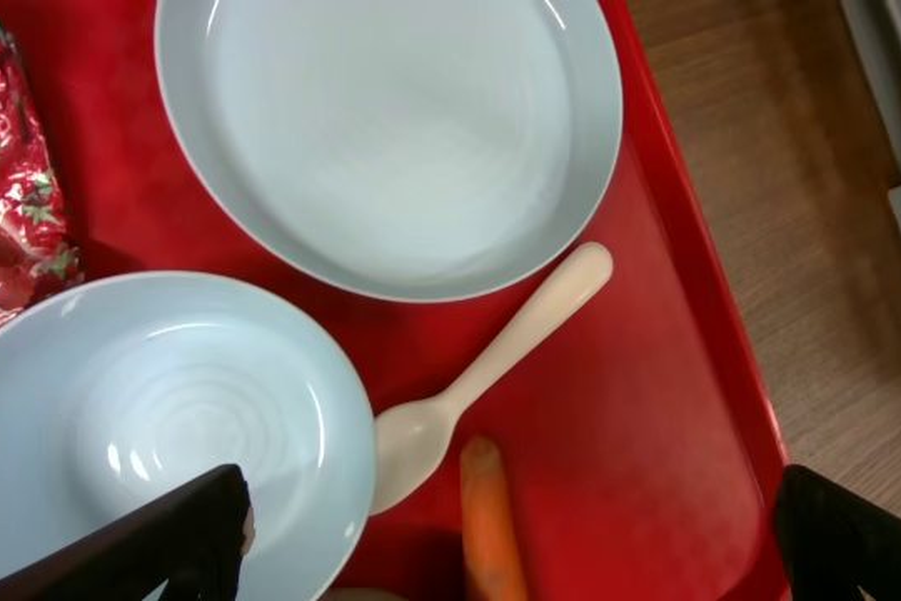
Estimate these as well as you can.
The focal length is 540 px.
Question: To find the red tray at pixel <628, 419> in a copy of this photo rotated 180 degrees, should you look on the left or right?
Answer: left

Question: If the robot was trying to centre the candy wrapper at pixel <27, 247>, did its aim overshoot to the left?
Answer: no

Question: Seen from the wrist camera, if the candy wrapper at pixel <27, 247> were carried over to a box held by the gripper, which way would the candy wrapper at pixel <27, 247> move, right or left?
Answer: right

